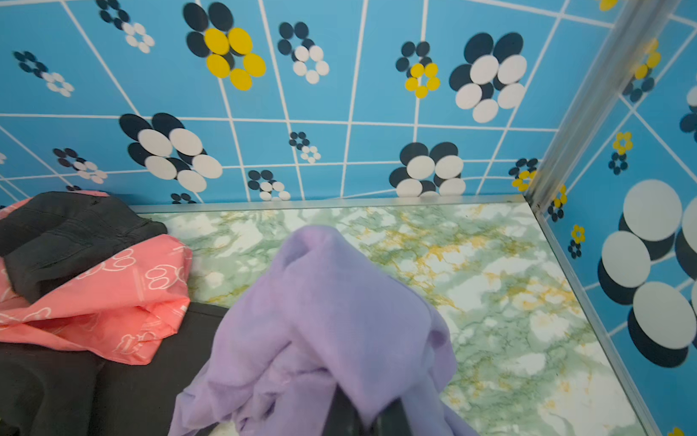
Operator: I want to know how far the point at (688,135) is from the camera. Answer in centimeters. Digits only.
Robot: 32.3
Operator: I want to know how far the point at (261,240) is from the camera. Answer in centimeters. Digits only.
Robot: 54.1
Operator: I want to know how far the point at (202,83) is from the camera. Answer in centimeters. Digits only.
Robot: 45.3
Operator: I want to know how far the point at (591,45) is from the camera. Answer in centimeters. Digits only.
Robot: 38.9
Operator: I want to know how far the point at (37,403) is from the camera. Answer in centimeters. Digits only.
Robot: 34.1
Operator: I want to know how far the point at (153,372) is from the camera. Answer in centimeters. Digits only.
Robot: 41.0
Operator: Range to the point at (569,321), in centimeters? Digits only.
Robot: 41.7
